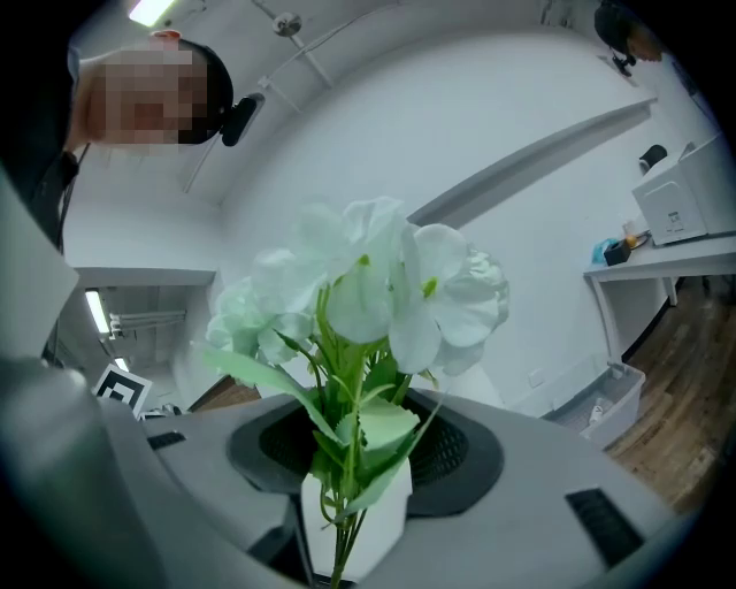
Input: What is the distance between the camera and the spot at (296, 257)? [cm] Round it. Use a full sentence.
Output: The range from the camera to the spot at (296, 257) is 8 cm.
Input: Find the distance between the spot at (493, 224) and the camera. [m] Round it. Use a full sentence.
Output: The spot at (493, 224) sits 0.75 m from the camera.
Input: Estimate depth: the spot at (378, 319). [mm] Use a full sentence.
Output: Measured from the camera, the spot at (378, 319) is 75 mm away.
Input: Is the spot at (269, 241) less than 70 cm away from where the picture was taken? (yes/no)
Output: No.
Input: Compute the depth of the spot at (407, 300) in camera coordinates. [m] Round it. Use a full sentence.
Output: Seen from the camera, the spot at (407, 300) lies at a depth of 0.07 m.
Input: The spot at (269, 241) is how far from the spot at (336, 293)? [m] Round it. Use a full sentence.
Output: The Euclidean distance from the spot at (336, 293) to the spot at (269, 241) measures 1.38 m.
